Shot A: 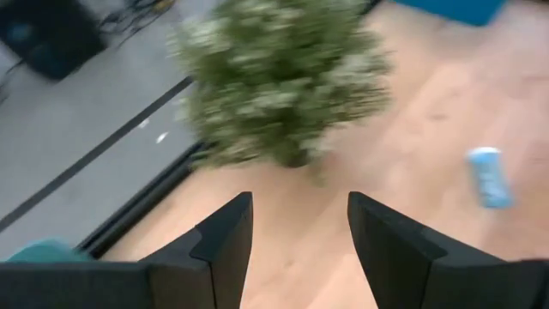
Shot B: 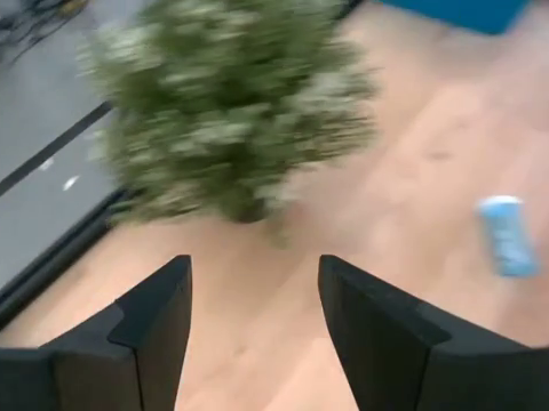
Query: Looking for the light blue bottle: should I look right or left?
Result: Right
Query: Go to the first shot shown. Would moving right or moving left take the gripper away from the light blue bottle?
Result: Left
